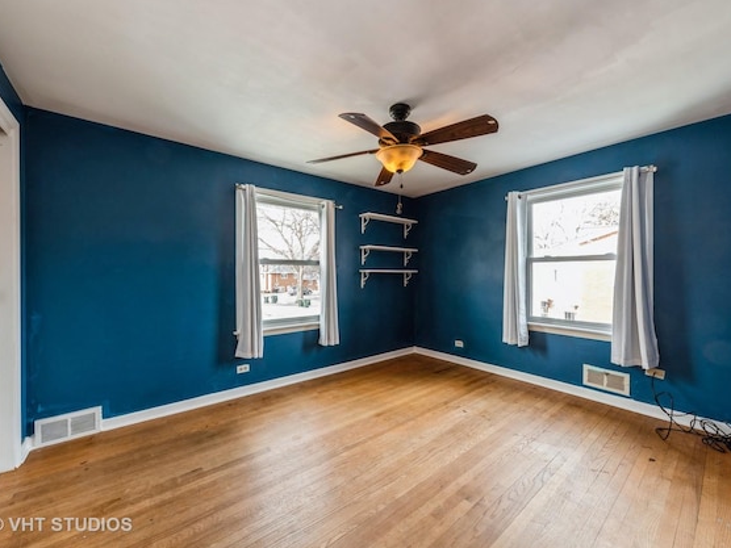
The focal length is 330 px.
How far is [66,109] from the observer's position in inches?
96.9

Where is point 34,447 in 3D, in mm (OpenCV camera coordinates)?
(-2391, 1255, 2401)

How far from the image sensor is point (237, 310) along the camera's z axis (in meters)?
3.31

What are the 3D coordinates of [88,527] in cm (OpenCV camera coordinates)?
(-139, 128, 167)

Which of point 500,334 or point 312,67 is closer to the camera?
point 312,67

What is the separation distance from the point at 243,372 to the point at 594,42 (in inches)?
148

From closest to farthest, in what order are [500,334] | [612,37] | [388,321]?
[612,37], [500,334], [388,321]

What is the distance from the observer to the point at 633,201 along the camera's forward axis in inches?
114

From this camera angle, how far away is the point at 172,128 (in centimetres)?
276

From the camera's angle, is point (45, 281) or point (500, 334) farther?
point (500, 334)

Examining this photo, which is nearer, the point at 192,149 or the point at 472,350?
the point at 192,149

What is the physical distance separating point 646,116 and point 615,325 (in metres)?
1.74

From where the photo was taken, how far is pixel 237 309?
3.31 meters

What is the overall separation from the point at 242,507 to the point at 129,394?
5.49 feet

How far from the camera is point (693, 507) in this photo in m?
1.81

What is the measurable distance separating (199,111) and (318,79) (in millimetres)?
1031

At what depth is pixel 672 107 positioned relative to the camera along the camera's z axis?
2431mm

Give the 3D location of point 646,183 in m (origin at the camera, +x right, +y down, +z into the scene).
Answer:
(2.44, -0.79, 2.87)

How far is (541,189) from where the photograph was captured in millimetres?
3631

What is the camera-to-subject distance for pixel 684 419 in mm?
2735

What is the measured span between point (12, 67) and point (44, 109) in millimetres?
587

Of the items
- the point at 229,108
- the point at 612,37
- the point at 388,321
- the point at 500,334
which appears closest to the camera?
the point at 612,37

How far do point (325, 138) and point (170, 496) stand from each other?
2.80 m
